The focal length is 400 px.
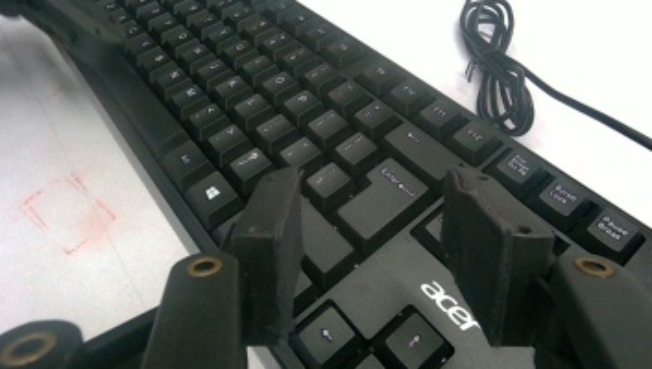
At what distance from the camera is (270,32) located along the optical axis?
224 mm

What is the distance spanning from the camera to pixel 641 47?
0.764 ft

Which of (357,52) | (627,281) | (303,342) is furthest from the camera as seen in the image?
(357,52)

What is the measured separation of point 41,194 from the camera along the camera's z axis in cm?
19.2

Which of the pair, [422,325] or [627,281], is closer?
[627,281]

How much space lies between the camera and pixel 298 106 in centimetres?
18.5

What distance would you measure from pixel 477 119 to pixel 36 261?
0.198 m

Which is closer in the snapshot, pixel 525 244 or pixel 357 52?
pixel 525 244

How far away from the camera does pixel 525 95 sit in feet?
0.587

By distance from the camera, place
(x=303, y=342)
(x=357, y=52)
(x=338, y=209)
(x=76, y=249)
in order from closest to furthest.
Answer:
1. (x=303, y=342)
2. (x=338, y=209)
3. (x=76, y=249)
4. (x=357, y=52)

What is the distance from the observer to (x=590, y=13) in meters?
0.256

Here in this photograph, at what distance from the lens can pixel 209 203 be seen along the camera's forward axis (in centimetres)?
15.9

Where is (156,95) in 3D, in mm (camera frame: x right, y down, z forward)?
(-88, -47, 210)

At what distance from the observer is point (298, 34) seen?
0.734 ft

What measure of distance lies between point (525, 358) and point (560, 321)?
0.067 metres

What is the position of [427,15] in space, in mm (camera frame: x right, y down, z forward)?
(68, -113, 263)

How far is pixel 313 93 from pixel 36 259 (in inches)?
5.53

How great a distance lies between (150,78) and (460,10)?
20.0 cm

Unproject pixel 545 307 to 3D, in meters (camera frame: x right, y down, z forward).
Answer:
(0.038, 0.021, 0.068)

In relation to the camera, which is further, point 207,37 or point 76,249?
point 207,37

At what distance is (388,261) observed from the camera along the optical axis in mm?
141

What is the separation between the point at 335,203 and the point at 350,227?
0.046 feet

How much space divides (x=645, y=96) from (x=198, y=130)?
0.231m
